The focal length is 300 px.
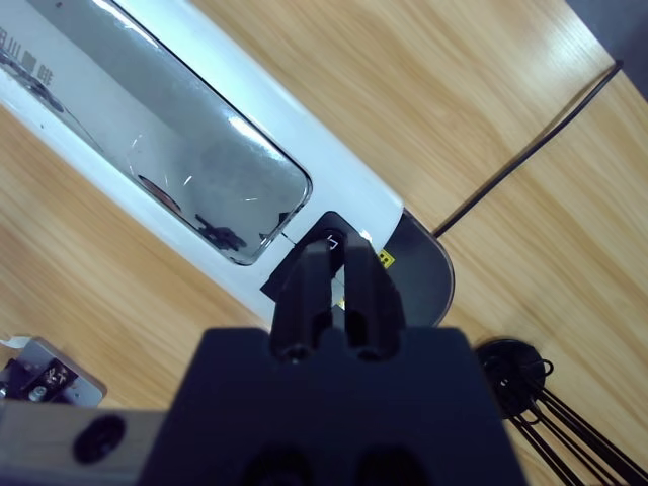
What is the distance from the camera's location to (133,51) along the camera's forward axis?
11.8 centimetres

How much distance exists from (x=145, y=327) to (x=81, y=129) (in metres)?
0.298

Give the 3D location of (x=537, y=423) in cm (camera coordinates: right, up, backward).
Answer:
(26.3, -21.4, -38.2)

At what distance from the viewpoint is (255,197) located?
0.127 m

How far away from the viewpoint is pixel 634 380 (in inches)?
15.53

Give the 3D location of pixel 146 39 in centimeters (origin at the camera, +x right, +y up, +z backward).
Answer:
(-7.5, 8.7, -11.8)

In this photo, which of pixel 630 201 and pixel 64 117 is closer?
pixel 64 117

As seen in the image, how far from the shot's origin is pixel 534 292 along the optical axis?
36.9cm

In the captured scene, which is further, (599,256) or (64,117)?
(599,256)

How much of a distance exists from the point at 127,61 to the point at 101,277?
0.311 m

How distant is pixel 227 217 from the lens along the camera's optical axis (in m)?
0.129

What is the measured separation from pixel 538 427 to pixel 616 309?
0.186 meters

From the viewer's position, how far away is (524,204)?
1.150 feet

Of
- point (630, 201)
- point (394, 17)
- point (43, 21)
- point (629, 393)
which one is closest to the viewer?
point (43, 21)

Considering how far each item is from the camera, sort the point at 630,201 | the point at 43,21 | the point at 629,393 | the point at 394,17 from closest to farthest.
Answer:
the point at 43,21 < the point at 394,17 < the point at 630,201 < the point at 629,393

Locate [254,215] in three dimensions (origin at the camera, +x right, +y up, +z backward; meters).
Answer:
(-0.033, 0.018, -0.129)

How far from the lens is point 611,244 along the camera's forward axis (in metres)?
0.362

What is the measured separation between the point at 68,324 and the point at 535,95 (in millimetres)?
601

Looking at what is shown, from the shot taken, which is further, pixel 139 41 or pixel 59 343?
pixel 59 343

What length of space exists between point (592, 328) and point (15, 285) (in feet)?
2.333

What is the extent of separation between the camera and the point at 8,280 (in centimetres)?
34.3

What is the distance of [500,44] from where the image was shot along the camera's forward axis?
1.054ft

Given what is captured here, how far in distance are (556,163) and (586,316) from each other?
0.197 m
